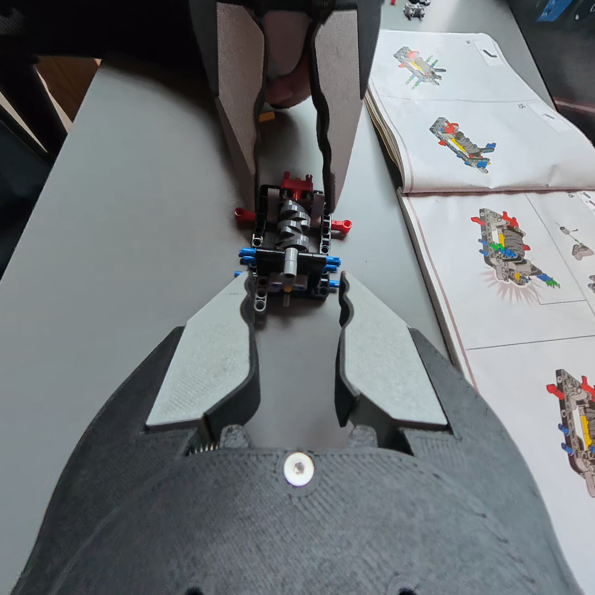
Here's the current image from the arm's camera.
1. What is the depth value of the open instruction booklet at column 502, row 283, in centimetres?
18 cm.
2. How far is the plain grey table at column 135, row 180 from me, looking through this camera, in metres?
0.20 m.
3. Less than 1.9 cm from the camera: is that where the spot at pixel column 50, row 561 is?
No.
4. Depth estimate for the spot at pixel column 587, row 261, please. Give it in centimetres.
20 cm.
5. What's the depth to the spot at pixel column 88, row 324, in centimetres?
15 cm.
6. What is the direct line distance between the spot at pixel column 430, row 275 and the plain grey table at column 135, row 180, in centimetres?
24 cm.
